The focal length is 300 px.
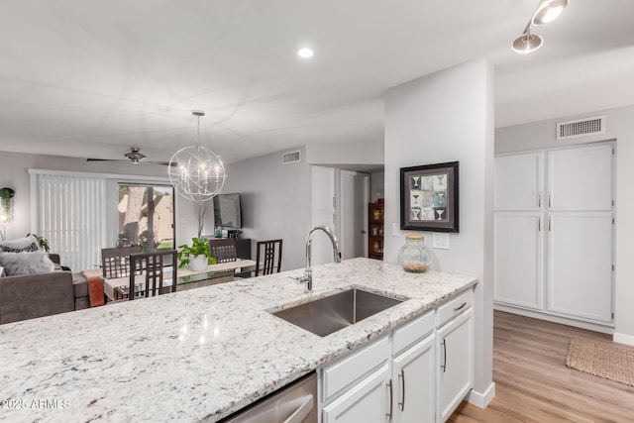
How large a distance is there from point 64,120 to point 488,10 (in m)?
4.38

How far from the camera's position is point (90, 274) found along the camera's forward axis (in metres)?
3.98

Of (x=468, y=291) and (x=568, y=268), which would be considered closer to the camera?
(x=468, y=291)

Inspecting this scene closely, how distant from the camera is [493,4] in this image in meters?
1.60

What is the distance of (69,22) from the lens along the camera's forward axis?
1741 mm

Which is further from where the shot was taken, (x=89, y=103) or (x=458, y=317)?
(x=89, y=103)

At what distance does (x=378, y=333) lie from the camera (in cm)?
125

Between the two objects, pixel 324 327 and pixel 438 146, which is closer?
pixel 324 327

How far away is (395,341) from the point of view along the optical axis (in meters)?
1.39

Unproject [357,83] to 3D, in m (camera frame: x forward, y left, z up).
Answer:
(2.62, -0.35, 1.11)

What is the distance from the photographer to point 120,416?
709 mm

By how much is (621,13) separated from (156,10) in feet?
8.33

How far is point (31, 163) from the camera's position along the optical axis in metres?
5.69

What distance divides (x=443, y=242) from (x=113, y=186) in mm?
6814

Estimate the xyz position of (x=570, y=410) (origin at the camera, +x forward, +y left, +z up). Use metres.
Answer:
(2.11, -1.77, -1.39)

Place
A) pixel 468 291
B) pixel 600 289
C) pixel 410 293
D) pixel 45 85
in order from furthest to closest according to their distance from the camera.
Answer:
pixel 600 289
pixel 45 85
pixel 468 291
pixel 410 293

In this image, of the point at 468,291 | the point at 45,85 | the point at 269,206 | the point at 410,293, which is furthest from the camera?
the point at 269,206

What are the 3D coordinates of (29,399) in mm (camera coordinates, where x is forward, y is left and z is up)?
(772, 733, -480)

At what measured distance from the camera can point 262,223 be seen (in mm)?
6062

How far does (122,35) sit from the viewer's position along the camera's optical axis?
1879 millimetres

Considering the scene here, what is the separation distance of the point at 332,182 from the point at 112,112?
3427 mm

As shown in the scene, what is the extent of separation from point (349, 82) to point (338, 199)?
323 cm

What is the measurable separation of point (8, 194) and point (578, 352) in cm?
853
